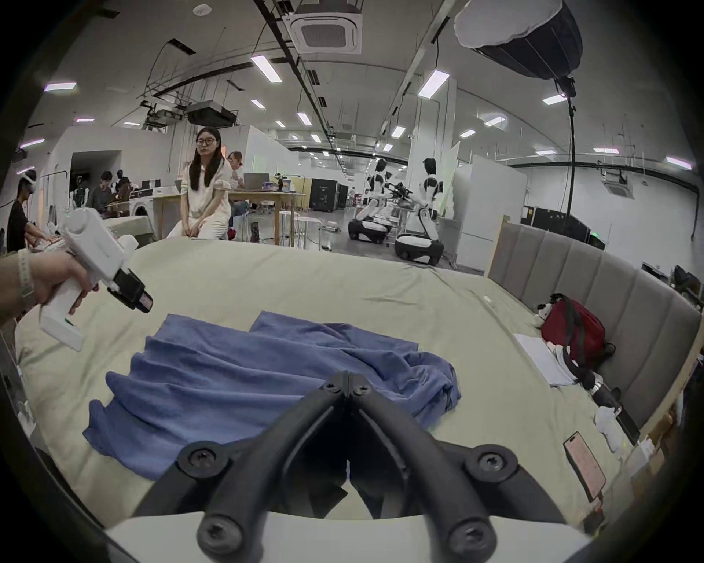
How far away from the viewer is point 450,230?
3.20 meters

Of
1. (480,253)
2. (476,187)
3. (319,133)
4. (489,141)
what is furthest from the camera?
(319,133)

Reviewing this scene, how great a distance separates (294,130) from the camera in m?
6.48

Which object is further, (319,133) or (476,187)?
(319,133)

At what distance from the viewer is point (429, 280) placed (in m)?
0.85

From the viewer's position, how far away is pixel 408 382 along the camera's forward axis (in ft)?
0.97

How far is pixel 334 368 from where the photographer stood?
303mm

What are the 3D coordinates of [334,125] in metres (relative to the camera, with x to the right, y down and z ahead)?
(-0.668, -6.085, 6.652)

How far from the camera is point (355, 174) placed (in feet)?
23.47

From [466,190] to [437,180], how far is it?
1.907ft

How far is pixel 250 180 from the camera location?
1.87 metres

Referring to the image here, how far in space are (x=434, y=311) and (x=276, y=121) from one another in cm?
877.5

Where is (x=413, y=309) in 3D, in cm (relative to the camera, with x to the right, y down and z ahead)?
(18.0, 8.3, 59.2)

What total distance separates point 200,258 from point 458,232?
3210 millimetres

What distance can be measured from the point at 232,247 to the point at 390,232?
359.0cm

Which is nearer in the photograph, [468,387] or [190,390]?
[190,390]

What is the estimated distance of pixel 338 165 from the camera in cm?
713.4

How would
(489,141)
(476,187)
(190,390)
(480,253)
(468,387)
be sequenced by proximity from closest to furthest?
(190,390)
(468,387)
(476,187)
(480,253)
(489,141)

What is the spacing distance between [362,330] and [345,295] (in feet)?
0.63

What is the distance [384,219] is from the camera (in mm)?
4082

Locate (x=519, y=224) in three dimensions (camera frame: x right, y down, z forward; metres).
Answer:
(0.836, -0.284, 0.797)

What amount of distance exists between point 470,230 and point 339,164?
606.1 cm

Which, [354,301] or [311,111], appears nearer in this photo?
[354,301]
